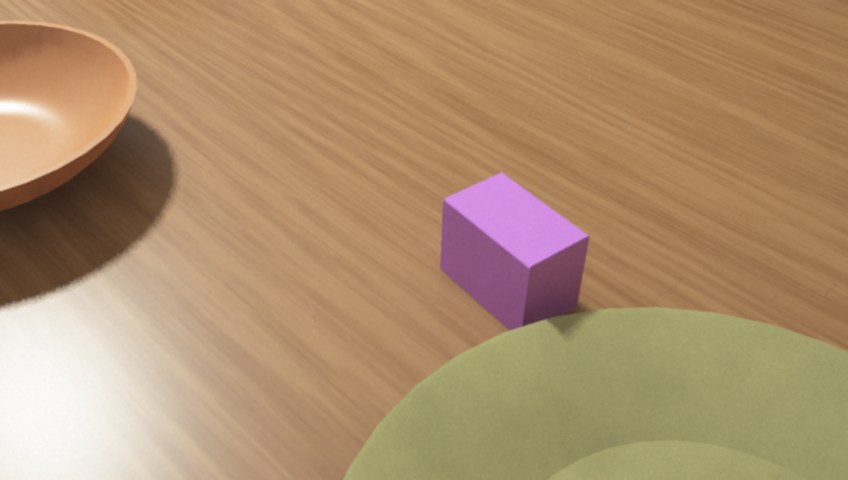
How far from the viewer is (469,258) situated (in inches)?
13.32

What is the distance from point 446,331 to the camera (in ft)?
1.096

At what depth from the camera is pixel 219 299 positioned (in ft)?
1.130

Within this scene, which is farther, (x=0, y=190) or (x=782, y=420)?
(x=0, y=190)

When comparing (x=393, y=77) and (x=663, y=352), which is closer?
(x=663, y=352)

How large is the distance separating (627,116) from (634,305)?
0.135 m

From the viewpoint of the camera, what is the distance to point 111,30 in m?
0.505

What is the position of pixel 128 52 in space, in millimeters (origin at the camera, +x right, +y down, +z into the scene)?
(-159, -101, 487)

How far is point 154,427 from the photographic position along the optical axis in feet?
0.978

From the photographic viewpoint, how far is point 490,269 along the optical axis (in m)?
0.329

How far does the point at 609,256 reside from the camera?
368 mm

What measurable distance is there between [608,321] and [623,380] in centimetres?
2.2

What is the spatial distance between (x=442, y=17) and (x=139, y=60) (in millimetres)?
171

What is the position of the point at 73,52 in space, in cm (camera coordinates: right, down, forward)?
(-16.9, -9.1, 43.8)

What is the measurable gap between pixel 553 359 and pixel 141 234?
7.02 inches

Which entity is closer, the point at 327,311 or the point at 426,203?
the point at 327,311

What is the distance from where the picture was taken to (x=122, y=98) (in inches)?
16.04
